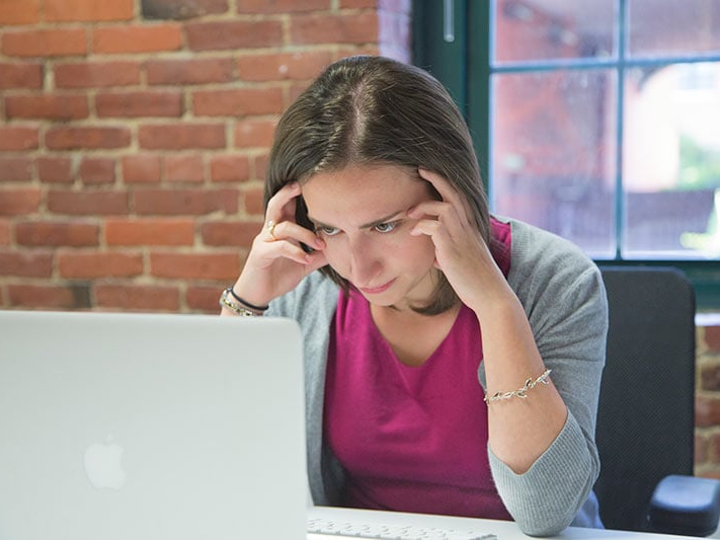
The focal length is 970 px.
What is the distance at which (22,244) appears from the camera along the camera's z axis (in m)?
2.36

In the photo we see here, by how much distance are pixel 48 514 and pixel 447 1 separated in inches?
67.6

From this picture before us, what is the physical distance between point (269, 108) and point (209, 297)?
46 cm

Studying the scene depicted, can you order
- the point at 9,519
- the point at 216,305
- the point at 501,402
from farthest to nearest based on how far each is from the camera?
the point at 216,305
the point at 501,402
the point at 9,519

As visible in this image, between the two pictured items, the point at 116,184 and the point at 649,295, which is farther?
the point at 116,184

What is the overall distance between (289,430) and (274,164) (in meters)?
0.68

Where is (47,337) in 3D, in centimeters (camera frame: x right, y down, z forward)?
(-28, 6, 86)

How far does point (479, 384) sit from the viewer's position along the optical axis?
1.45m

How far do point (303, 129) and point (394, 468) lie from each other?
0.53 metres

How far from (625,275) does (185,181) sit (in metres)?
1.07

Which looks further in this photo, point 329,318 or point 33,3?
point 33,3

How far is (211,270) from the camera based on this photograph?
88.1 inches

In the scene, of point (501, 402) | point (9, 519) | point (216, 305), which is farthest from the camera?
point (216, 305)

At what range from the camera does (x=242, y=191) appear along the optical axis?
2.20m

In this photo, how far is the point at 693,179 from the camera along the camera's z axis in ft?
7.20

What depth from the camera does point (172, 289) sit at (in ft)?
7.44

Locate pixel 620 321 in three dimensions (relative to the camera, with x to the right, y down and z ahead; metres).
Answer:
(0.44, 0.09, 1.62)

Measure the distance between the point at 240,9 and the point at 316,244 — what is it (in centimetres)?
91

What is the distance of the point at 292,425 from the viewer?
2.62 ft

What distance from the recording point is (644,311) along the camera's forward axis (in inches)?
62.9

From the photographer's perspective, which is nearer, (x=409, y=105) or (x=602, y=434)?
(x=409, y=105)

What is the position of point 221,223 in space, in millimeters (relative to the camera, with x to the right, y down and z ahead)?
(-318, -107, 2217)

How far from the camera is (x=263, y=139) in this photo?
216cm
